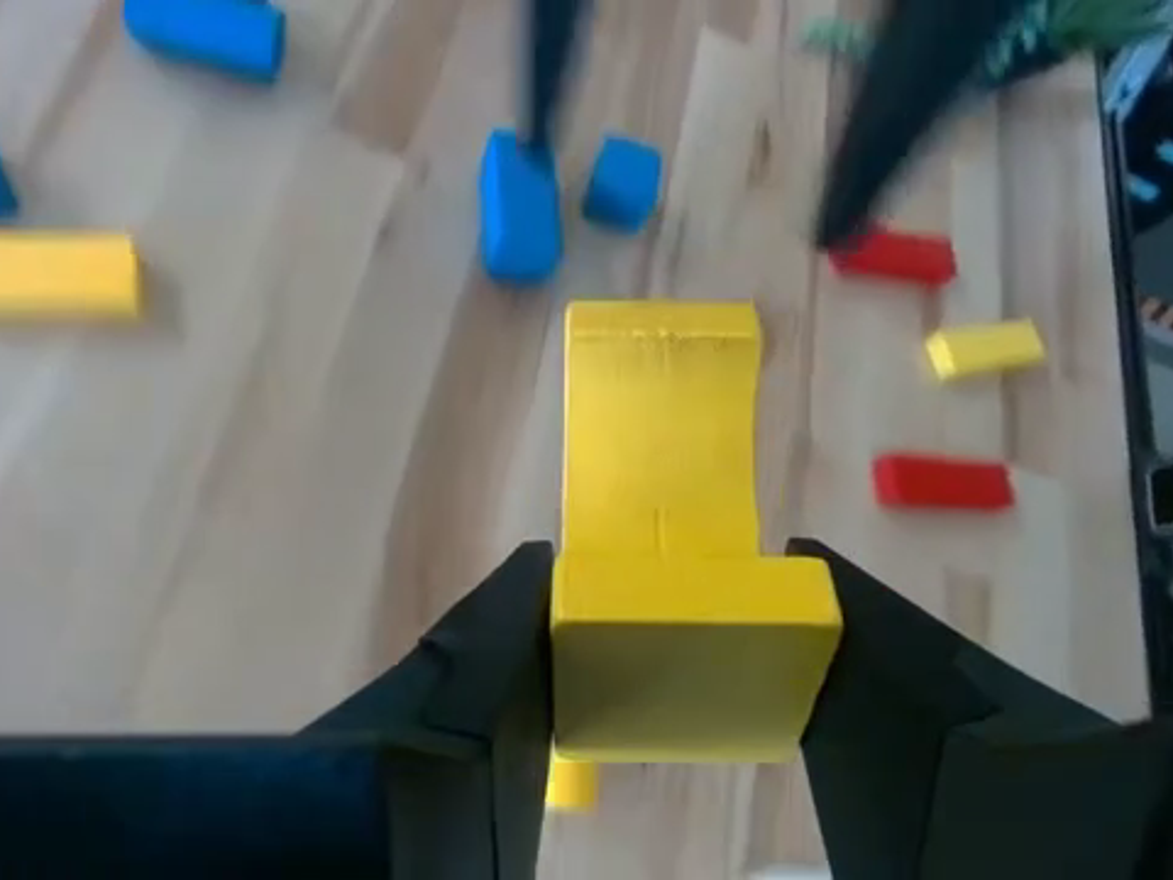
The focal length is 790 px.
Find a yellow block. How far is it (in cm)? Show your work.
Position in the image: (25, 272)
Endpoints: (45, 233), (45, 316)
Apparent size = 316 − 233 = 83 px
Real size ≈ 3.3 cm
Depth = focal length × real size ÷ apparent size = 790 × 3.3 ÷ 83 = 31.4 cm
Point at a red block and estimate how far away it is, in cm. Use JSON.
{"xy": [922, 480], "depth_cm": 40.3}
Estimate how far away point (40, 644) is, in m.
0.273
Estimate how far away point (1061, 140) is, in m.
0.561
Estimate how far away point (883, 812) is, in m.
0.073
